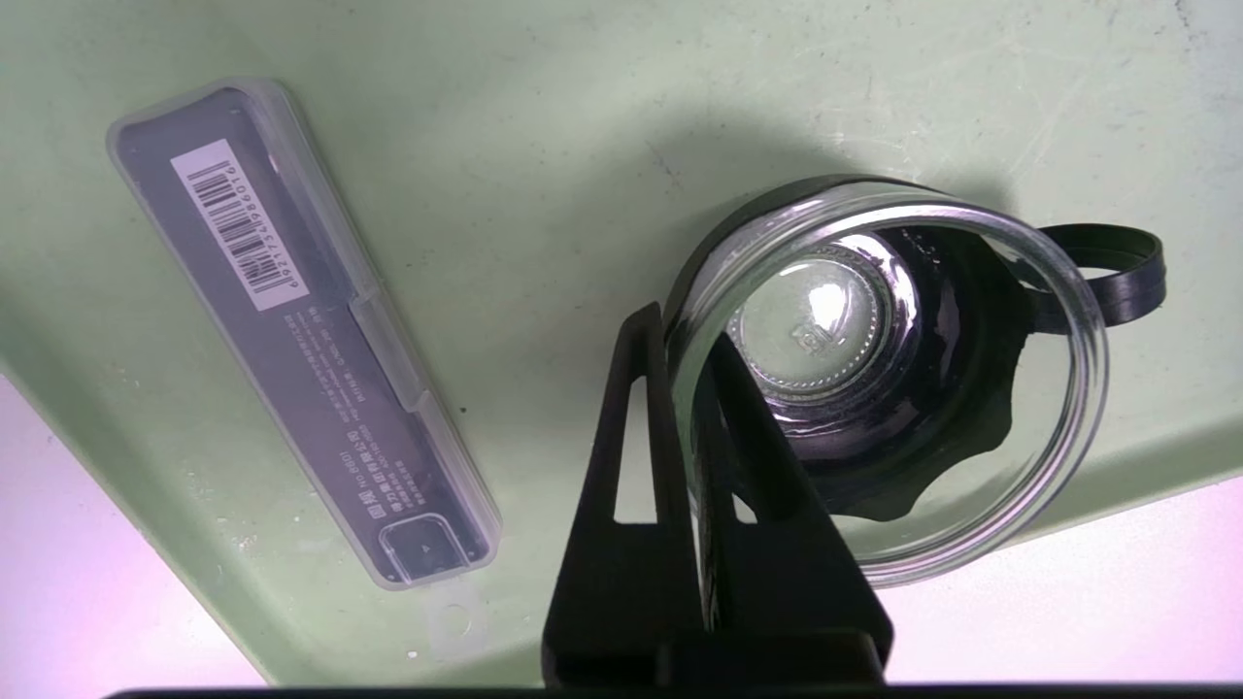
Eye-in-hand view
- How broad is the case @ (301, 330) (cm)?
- 3.7 centimetres
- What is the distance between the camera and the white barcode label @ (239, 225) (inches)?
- 5.1 inches
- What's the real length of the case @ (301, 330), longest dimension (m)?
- 0.124 metres
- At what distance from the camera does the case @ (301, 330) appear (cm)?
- 13.8 centimetres
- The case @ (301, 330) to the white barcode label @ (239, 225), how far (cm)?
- 2.5 centimetres
